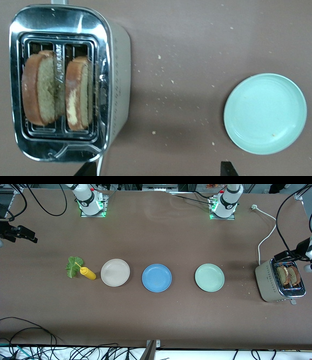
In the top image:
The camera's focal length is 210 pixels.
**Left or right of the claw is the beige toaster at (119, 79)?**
I'd say left.

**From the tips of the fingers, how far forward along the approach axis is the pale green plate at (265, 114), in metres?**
Still 0.348 m.

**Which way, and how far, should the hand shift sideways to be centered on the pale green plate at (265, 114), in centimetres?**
It's 23.7 cm to the right.

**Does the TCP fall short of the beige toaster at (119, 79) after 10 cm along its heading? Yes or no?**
yes

